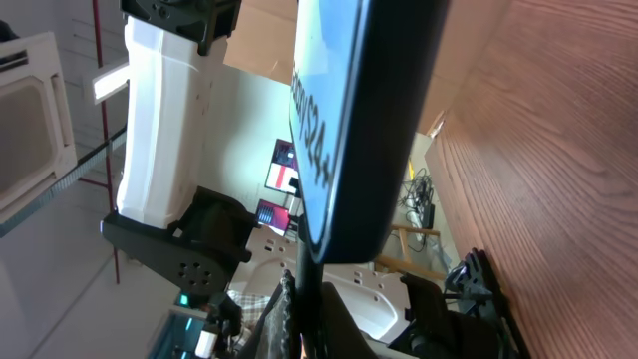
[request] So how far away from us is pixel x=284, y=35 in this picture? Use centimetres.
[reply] It's 73.5 cm away.
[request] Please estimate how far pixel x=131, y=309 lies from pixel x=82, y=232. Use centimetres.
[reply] Estimated: 132.7 cm.
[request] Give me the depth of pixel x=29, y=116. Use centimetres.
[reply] That's 310.9 cm.
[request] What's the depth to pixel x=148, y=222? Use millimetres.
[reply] 296 mm.
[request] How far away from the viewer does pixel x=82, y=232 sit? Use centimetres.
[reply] The camera is 434.9 cm from pixel x=82, y=232.
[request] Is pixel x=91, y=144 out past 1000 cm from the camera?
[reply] no
